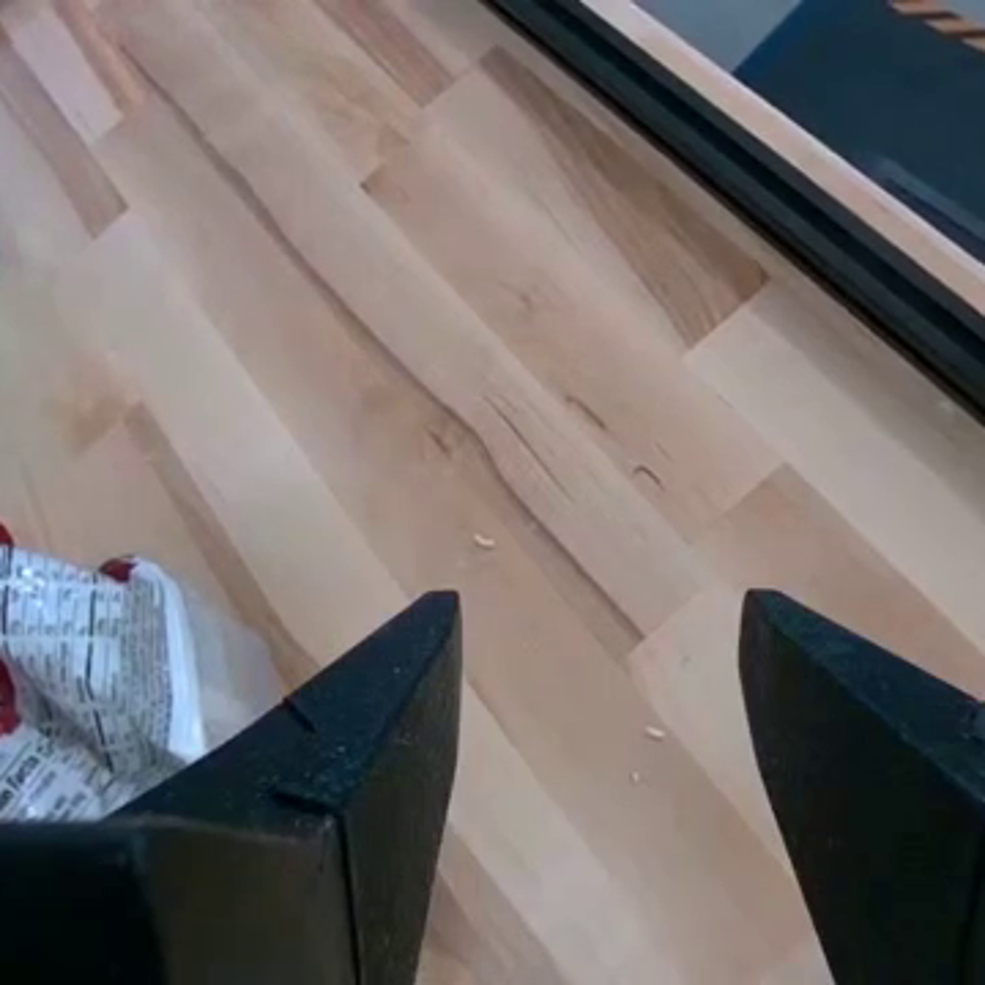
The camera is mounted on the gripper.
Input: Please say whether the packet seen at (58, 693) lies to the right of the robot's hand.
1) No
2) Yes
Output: 1
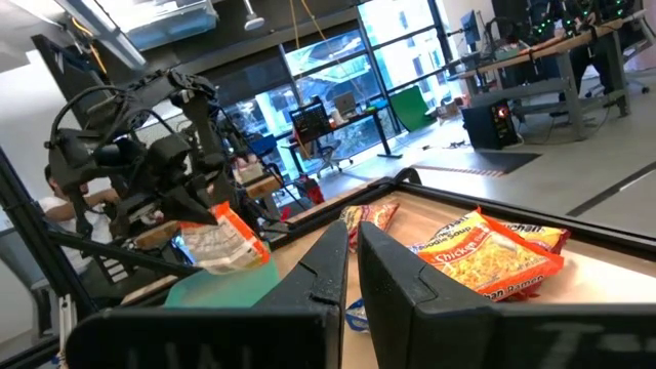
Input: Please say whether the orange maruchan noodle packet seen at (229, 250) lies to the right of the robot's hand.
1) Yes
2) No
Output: 2
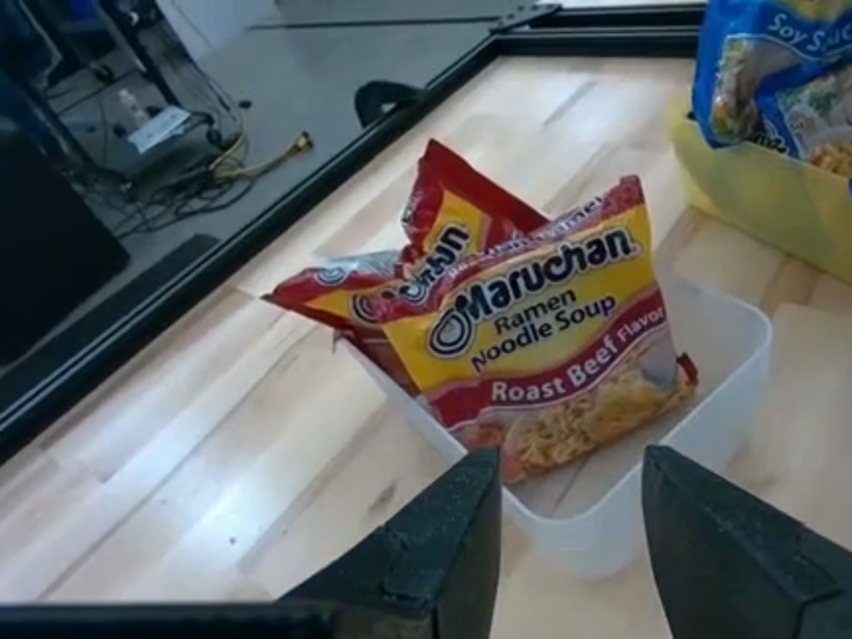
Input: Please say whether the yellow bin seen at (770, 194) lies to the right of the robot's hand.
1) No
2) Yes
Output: 2
